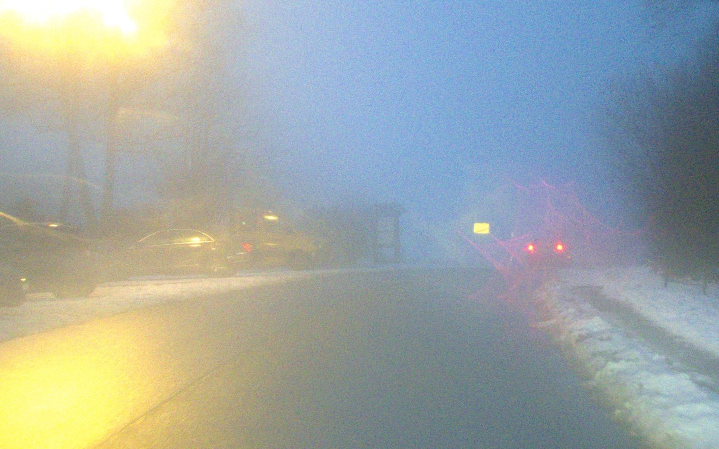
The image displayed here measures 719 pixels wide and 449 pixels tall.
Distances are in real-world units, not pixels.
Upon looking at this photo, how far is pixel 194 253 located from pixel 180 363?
82.2ft

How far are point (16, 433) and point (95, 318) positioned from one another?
35.5ft

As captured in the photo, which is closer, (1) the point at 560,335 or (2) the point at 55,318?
(1) the point at 560,335

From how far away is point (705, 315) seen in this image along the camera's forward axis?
18.6 metres

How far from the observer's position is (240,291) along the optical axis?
96.1 feet

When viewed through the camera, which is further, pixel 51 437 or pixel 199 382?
pixel 199 382

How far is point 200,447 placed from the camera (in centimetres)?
913

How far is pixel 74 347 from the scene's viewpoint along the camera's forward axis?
52.0ft

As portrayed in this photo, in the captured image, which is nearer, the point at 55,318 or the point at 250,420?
the point at 250,420

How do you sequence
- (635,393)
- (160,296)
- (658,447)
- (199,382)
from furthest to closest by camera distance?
(160,296)
(199,382)
(635,393)
(658,447)

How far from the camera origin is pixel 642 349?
46.3 ft

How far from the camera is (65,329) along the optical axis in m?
18.5

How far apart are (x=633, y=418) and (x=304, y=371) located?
4.18 m

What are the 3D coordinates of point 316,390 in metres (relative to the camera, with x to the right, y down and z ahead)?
(-0.37, 1.43, 11.96)

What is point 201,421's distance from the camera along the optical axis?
33.2ft

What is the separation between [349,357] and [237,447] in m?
5.91

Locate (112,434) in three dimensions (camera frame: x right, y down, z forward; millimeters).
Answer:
(-1711, 1449, 9550)

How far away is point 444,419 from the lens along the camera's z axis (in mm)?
10400

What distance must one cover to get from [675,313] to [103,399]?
10.4m

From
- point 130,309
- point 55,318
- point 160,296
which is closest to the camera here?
point 55,318

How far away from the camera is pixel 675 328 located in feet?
58.8

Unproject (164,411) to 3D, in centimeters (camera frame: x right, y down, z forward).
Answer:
(-149, 142, 1053)

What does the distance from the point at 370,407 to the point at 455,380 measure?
2.17m
